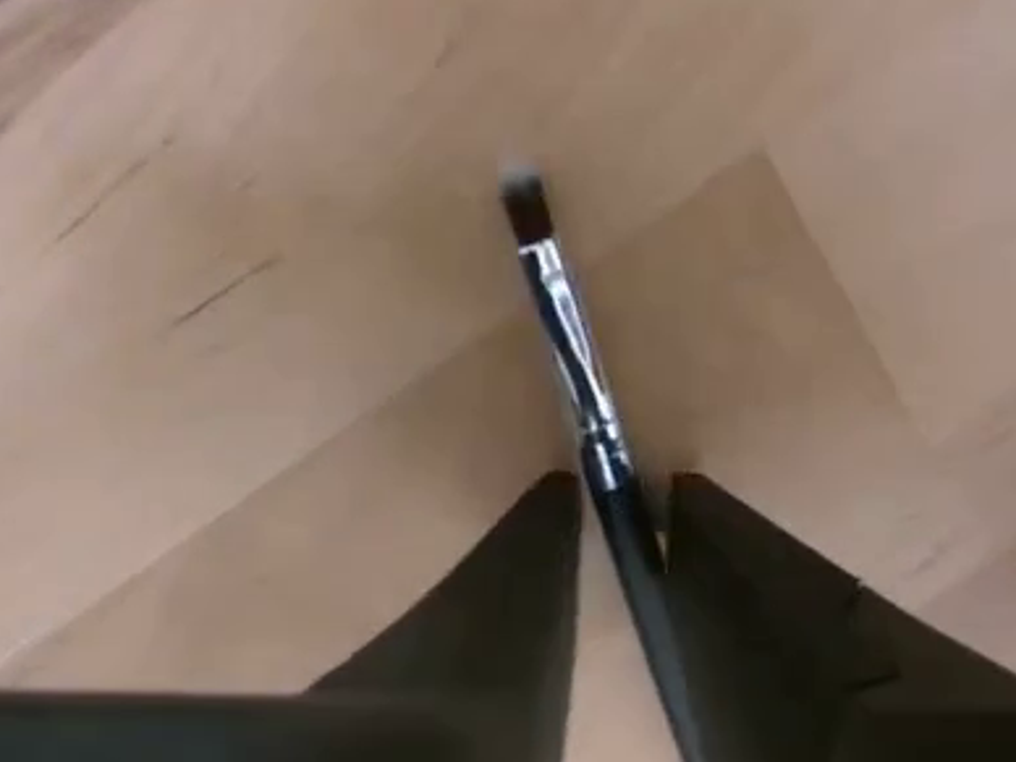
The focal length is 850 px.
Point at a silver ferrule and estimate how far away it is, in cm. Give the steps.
Location: (603, 446)
Opposite edges: (539, 241), (617, 488)
Span in pixels = √((617 − 539)² + (488 − 241)²) = 259 px
Real span ≈ 2.9 cm
Distance = focal length × real span ÷ span in pixels = 850 × 2.9 ÷ 259 = 9.5 cm
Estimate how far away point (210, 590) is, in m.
0.102
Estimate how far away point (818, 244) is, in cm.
8.7
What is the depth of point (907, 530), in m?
0.104
